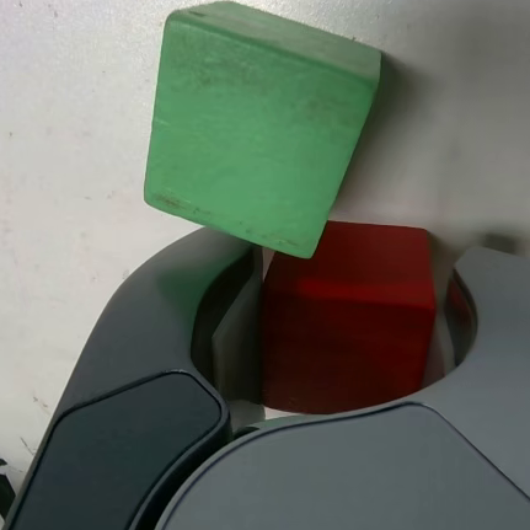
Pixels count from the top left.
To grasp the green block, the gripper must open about 3.8 cm.
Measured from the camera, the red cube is 10.9 cm away.
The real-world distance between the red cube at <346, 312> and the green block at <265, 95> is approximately 5.0 cm.
